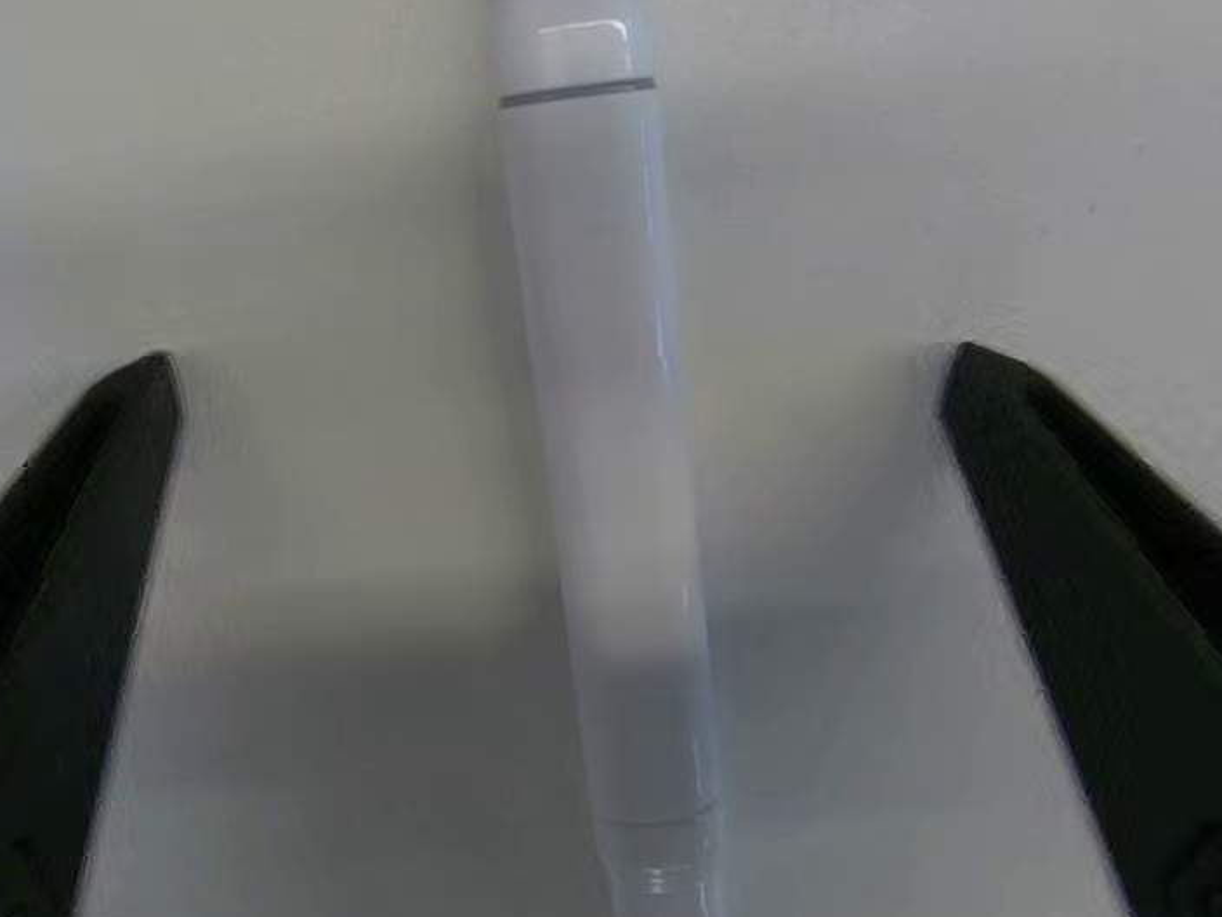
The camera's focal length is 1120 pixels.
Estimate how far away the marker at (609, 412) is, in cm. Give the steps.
Actual size ≈ 1.7 cm
Endpoints: (538, 419), (685, 406)
Size in the image = √((685 - 538)² + (419 - 406)²) = 148 px
Distance from the camera = focal length · actual size / size in the image = 1120 · 1.7 / 148 = 12.9 cm
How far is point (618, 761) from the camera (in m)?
0.135
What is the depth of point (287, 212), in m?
0.124
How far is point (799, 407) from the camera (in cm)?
12.8
